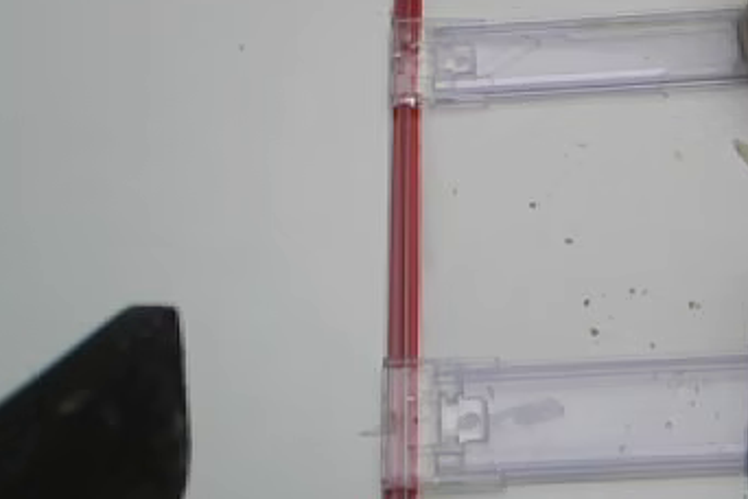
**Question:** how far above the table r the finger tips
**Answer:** 21.3 cm

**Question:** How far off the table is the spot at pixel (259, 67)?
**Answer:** 0.0 cm

